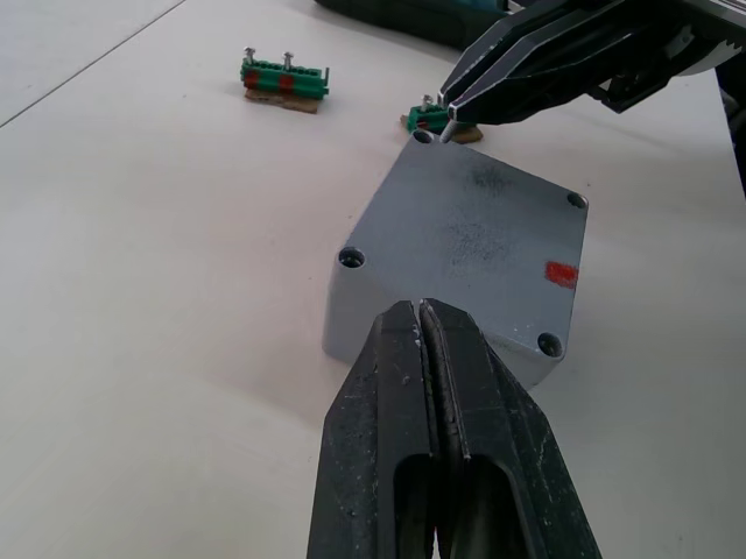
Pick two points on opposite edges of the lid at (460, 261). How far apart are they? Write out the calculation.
True size ≈ 7.2 cm
Opposite edges: (346, 244), (577, 279)
Size in the image = √((577 - 346)² + (279 - 244)²) = 234 px
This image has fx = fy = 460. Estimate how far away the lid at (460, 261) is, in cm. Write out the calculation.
Distance from the camera = focal length · true size / size in the image = 460 · 7.2 / 234 = 14.2 cm
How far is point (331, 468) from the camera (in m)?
0.058
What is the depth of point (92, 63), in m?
0.246
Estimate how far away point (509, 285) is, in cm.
13.5
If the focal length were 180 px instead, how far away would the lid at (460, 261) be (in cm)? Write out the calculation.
Distance from the camera = focal length · true size / size in the image = 180 · 7.2 / 234 = 5.5 cm
